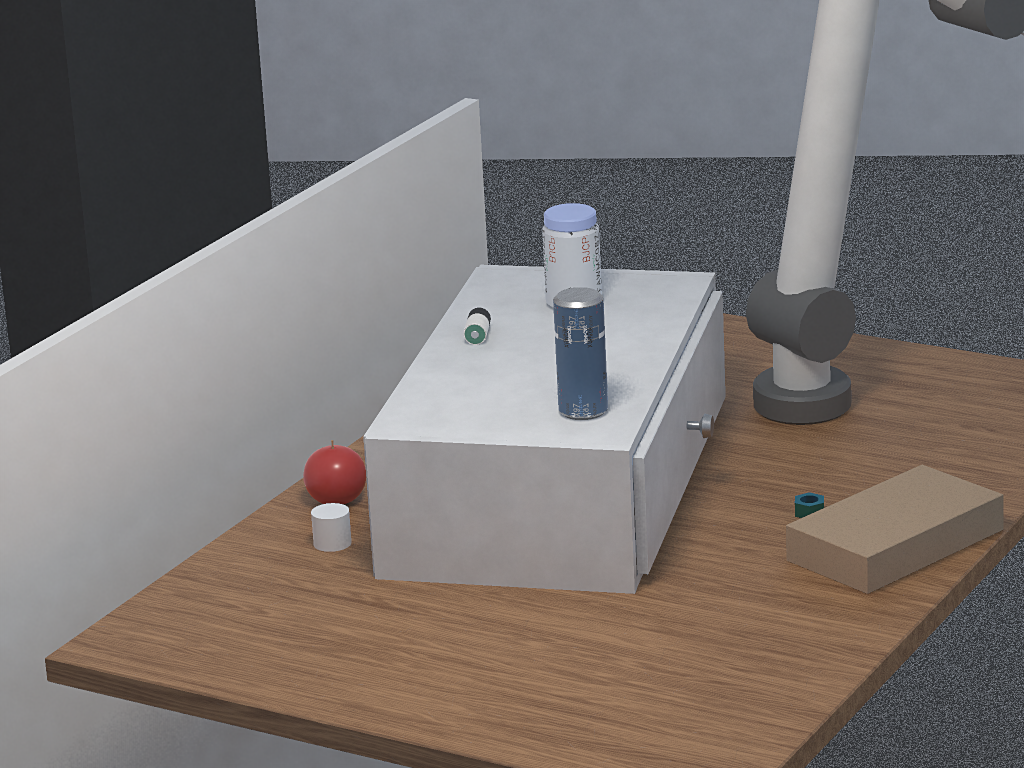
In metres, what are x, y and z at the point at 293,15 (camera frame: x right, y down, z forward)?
(-0.442, -0.745, 6.794)

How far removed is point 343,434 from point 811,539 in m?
0.830

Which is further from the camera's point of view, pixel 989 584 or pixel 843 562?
pixel 989 584

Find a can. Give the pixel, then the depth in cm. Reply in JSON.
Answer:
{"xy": [580, 353], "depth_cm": 353.6}

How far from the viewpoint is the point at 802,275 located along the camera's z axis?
390.1cm

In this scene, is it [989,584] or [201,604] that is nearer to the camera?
[201,604]

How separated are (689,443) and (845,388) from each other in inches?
10.79

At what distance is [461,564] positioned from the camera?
3585mm

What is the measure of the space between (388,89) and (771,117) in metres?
0.779

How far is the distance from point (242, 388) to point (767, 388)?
62.0 centimetres

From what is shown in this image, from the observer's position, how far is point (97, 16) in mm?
4665

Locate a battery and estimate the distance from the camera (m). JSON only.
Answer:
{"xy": [477, 326], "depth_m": 3.774}

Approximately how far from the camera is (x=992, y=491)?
3.640 meters

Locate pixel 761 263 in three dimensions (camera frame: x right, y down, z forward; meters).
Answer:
(0.463, -0.223, 6.230)

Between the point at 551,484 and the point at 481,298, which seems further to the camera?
the point at 481,298

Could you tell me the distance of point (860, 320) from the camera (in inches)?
233.94

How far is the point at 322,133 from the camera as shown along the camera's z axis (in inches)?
271.06

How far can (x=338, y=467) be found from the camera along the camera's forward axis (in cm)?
376.1

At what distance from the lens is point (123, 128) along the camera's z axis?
475.8 centimetres
